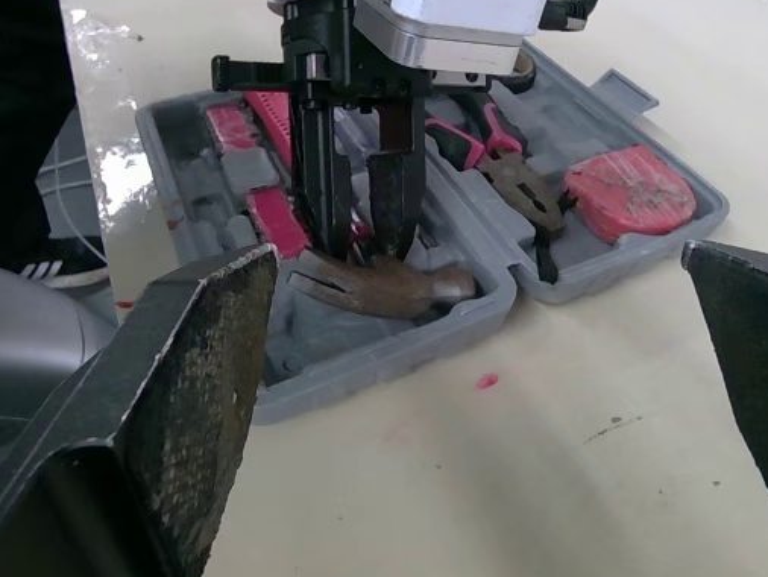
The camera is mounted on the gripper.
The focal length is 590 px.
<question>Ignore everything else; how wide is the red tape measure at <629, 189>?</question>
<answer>2.3 inches</answer>
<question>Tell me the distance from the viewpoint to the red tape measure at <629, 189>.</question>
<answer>11.3 inches</answer>
